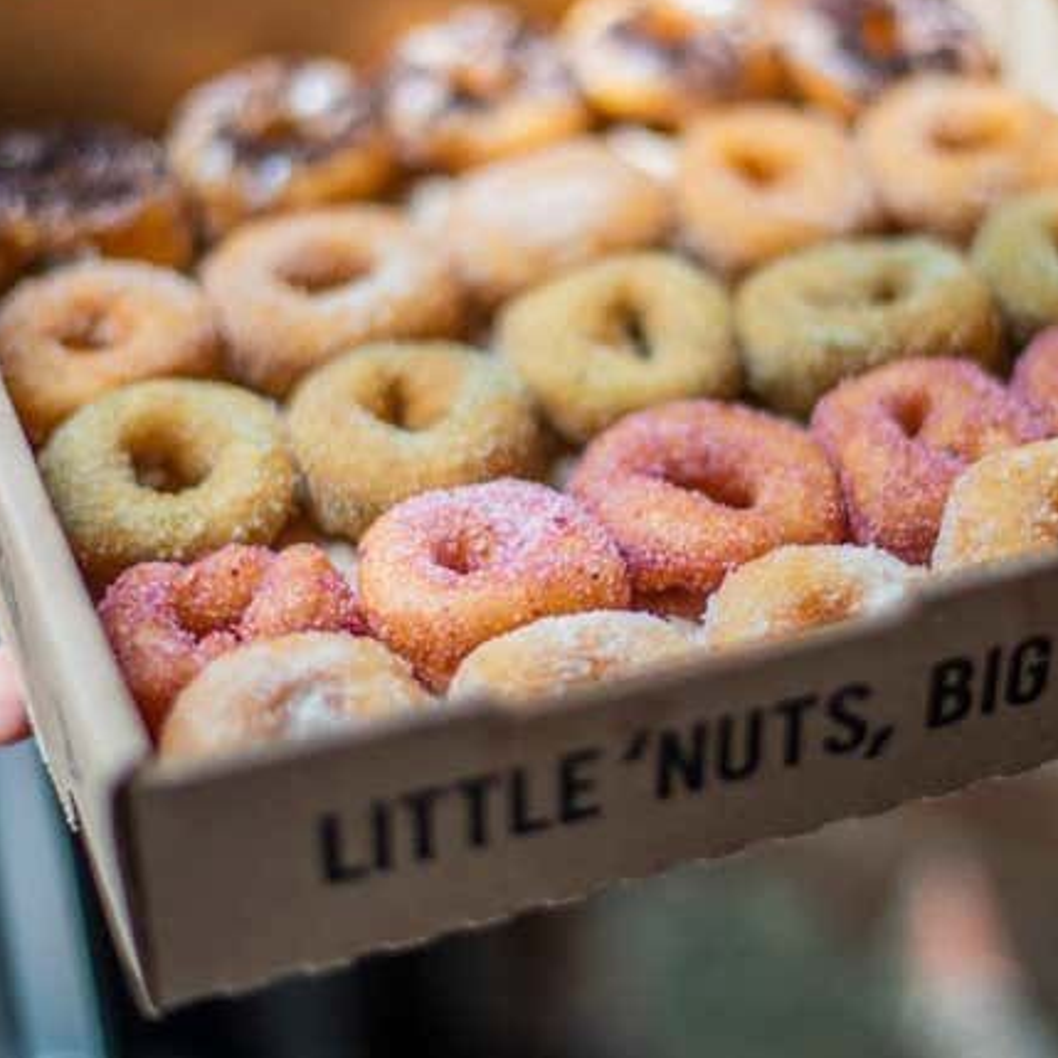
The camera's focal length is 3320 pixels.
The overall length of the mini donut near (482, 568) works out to 5.2 centimetres.
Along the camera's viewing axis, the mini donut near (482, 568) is 67.9 centimetres out.
